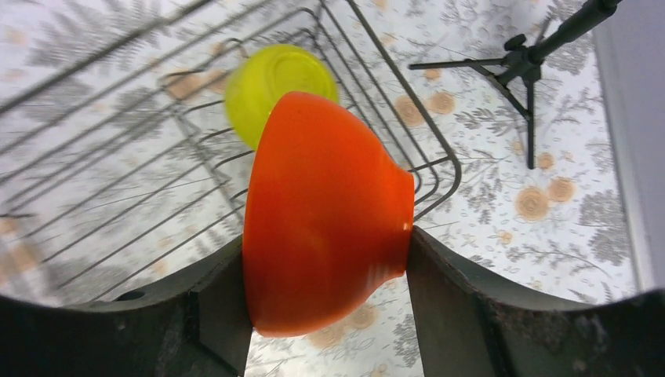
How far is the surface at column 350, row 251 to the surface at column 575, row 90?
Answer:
About 44.1 centimetres.
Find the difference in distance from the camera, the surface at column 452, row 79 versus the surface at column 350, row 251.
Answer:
About 28.8 centimetres.
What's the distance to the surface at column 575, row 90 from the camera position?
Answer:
About 41.4 centimetres.
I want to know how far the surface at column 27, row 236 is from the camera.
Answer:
About 36.0 centimetres.
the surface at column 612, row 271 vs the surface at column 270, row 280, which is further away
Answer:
The surface at column 612, row 271.
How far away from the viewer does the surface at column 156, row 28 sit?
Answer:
About 38.6 centimetres.
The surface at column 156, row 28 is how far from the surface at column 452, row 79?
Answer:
About 35.1 centimetres.
